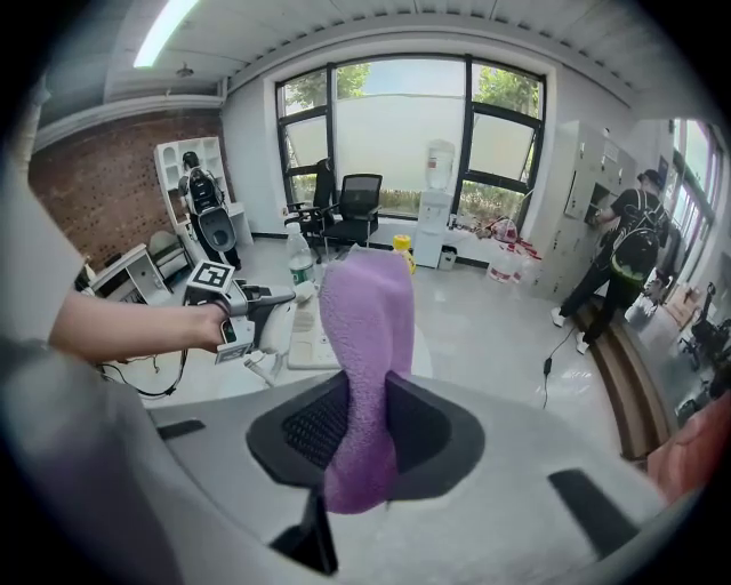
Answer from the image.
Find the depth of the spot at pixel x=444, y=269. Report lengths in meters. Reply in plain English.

The photo places the spot at pixel x=444, y=269 at a depth of 1.95 meters.

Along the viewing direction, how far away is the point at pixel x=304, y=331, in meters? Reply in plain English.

Relative to the camera, the point at pixel x=304, y=331 sits at a depth of 0.39 meters.

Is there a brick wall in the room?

Yes, there is a brick wall on the left side.

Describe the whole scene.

A fisheye view shows a bright room with large windows, office chairs, lockers and a brick wall. A purple cloth is held by the gripper in the foreground, and an arm on the left holds another handheld device. People wearing backpack-like gear stand further back on both sides.

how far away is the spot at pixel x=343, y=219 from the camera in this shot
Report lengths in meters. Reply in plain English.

From the look of it, the spot at pixel x=343, y=219 is 2.05 meters from the camera.

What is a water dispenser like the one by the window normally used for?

It is normally used for dispensing drinking water.

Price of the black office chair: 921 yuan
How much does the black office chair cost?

The black office chair costs 921 yuan.

